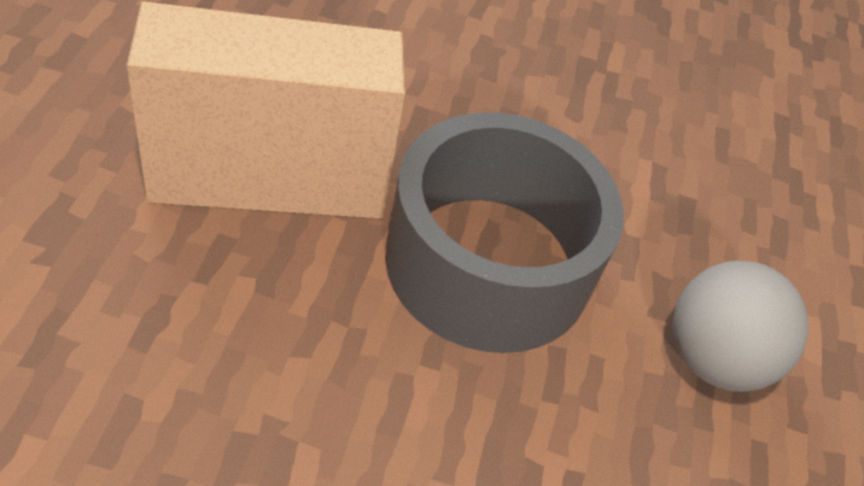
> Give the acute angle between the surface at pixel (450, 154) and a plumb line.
0 degrees
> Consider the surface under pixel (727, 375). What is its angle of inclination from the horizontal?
88 degrees
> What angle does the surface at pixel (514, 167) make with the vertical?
0 degrees
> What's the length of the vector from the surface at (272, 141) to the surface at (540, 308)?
12.7 cm
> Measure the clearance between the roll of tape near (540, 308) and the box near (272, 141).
0.5 cm
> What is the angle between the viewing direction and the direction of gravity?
40 degrees
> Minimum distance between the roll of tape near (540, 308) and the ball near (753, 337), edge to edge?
3.4 cm
